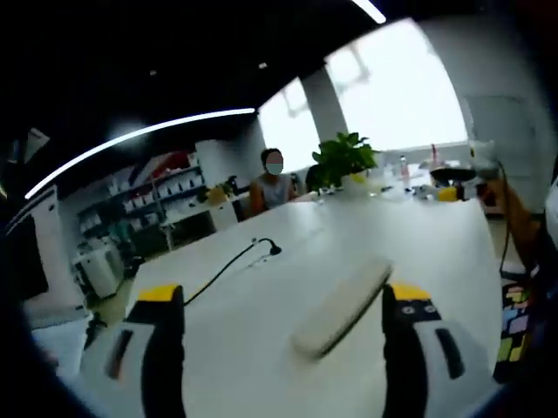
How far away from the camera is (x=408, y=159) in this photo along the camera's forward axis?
185.4cm

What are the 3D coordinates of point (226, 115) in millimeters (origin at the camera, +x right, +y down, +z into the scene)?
(-1470, -2345, 4128)

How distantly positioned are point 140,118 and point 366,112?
147.28 inches

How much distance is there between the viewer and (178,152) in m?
4.077

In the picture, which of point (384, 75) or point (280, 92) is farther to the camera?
point (280, 92)

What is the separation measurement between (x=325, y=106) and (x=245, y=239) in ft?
8.618

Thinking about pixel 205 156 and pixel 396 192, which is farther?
pixel 205 156

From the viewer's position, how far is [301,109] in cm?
295.2

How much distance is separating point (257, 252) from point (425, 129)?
7.721 ft

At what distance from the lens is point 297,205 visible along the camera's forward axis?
1.185 m

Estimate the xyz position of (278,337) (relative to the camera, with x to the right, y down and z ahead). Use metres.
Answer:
(-0.008, 0.206, 0.233)

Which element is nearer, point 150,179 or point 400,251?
point 400,251

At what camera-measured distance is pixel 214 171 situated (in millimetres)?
4615

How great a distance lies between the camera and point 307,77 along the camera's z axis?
254.9 cm

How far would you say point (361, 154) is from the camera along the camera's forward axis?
2.941 feet

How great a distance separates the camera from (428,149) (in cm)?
158.4

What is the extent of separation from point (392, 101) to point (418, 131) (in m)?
0.520
